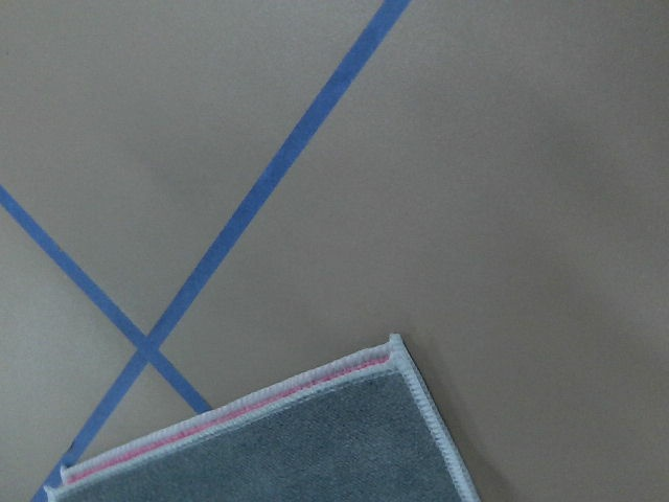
The camera is separated from pixel 665,371 by 19 centimeters.
The distance from the camera to pixel 39,236 is 30 centimeters.
Pixel 665,226 has a depth from the camera of 19 centimeters.
Along the camera's viewing axis, pixel 324,367 is 24 centimeters out.
Straight-line distance, pixel 322,157 to pixel 39,236: 19 centimeters.
